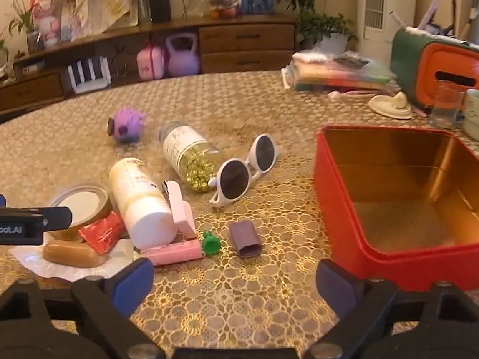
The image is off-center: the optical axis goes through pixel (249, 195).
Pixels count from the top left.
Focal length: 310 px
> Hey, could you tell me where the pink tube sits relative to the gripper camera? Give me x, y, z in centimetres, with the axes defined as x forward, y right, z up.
(25.7, -5.4, -5.4)
